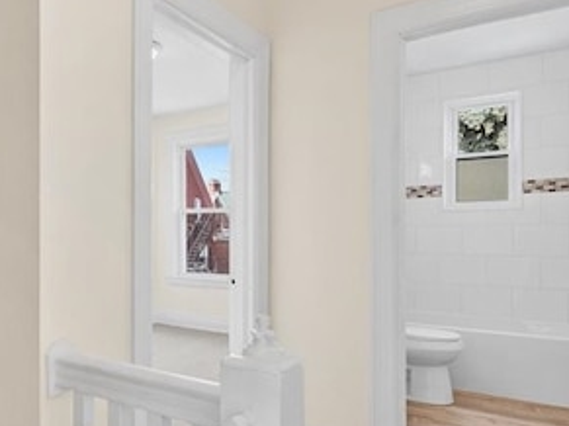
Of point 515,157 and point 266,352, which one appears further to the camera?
point 515,157

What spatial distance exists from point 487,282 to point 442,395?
1213mm

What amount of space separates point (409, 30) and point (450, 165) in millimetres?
2499

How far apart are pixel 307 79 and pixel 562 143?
260 centimetres

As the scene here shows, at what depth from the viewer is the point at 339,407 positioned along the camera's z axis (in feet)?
7.81

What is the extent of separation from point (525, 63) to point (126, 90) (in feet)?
12.1

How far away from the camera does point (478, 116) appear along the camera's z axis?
183 inches

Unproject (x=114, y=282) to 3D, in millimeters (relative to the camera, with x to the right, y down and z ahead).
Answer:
(-538, 219, 1536)

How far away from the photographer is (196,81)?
4462 millimetres

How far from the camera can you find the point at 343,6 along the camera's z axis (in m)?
2.46

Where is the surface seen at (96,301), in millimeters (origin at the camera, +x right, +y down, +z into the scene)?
(-572, 270, 1468)

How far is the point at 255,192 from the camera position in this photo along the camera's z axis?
2.46 m

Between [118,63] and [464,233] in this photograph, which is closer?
[118,63]

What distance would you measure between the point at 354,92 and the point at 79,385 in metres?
1.71

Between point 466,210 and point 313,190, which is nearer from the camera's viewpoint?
point 313,190

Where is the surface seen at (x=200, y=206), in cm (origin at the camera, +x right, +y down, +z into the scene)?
(-96, -7, 563)

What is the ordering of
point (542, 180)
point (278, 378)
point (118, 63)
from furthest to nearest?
point (542, 180) > point (118, 63) > point (278, 378)

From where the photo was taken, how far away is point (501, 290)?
175 inches

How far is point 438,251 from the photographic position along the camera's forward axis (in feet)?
15.3

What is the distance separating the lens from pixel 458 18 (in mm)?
2276

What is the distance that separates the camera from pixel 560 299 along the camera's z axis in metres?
4.28

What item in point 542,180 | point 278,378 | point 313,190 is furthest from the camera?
point 542,180

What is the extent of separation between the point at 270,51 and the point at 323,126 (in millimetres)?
471
